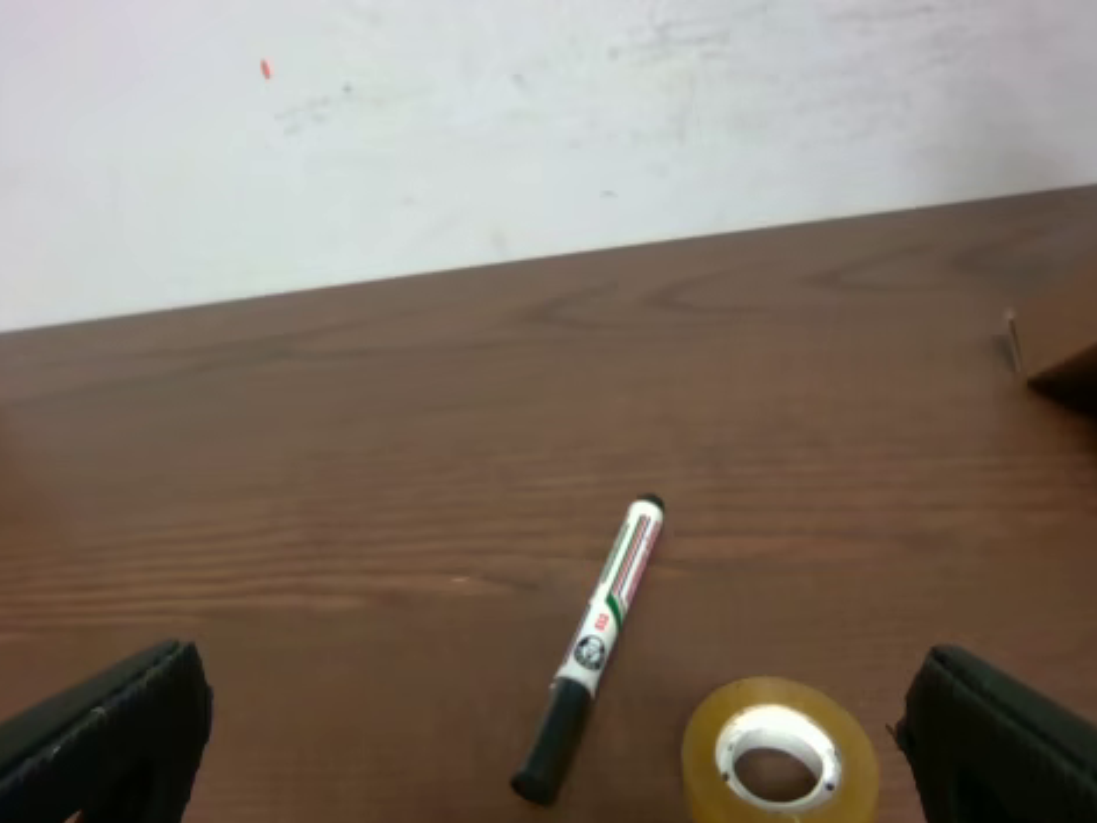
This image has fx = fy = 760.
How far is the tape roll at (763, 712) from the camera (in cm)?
21.7
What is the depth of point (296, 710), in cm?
28.2
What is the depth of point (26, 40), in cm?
51.9
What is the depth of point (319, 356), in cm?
52.2
